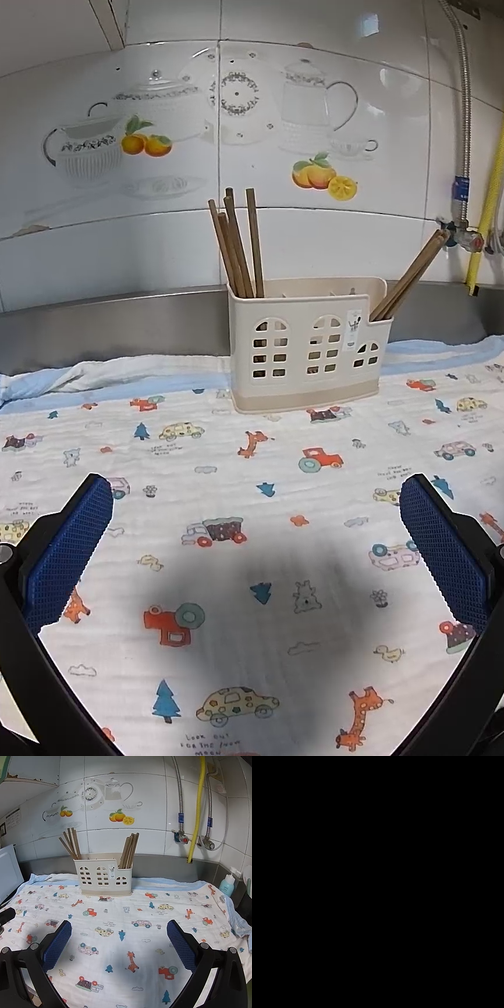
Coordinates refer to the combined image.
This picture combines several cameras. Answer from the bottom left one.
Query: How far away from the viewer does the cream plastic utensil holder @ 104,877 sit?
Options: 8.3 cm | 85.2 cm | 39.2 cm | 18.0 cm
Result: 39.2 cm
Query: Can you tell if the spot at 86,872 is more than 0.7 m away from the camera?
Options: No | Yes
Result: No
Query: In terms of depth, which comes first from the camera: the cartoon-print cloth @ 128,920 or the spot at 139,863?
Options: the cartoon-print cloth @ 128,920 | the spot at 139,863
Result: the cartoon-print cloth @ 128,920
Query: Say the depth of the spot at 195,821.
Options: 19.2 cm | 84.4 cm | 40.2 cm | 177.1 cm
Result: 40.2 cm
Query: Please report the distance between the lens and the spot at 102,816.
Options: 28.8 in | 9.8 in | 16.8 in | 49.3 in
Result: 16.8 in
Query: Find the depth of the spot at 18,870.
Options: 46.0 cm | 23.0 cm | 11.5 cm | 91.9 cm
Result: 46.0 cm
